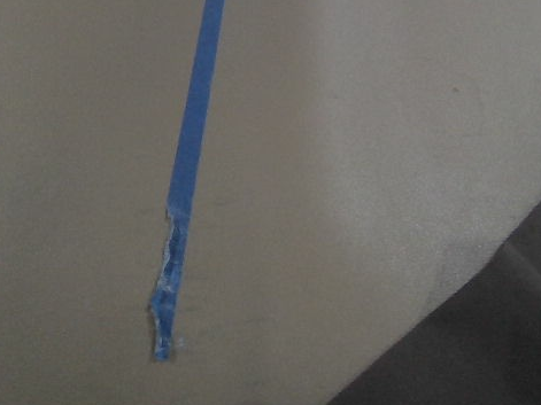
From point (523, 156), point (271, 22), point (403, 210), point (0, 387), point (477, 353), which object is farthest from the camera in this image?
point (271, 22)

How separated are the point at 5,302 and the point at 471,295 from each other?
16.9cm

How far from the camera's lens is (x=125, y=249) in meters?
0.199

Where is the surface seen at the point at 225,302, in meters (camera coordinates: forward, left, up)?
(0.192, 0.016, -0.036)

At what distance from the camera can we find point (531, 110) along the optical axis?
25.7cm

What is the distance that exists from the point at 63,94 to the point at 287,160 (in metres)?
0.104

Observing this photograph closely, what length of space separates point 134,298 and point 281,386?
0.196 ft

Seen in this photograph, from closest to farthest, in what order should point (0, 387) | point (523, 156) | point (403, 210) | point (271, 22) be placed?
point (0, 387)
point (403, 210)
point (523, 156)
point (271, 22)

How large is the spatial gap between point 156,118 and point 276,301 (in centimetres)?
9.8

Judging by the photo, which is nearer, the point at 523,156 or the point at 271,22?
the point at 523,156

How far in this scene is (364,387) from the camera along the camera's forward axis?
180mm

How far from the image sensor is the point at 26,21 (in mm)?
260

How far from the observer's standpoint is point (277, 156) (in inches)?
9.01

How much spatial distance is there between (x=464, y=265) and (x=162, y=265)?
0.381 feet

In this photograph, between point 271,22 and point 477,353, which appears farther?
point 271,22

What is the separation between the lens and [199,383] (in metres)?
0.176

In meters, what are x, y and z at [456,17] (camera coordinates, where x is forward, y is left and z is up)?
(0.289, -0.100, 0.099)

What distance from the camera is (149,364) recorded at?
178 mm

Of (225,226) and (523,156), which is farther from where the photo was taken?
(523,156)

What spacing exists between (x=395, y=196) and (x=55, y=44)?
17.3 cm

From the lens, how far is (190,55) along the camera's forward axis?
0.256 meters

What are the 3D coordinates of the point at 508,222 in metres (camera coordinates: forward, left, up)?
(0.222, -0.098, -0.008)

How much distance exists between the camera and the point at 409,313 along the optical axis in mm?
196
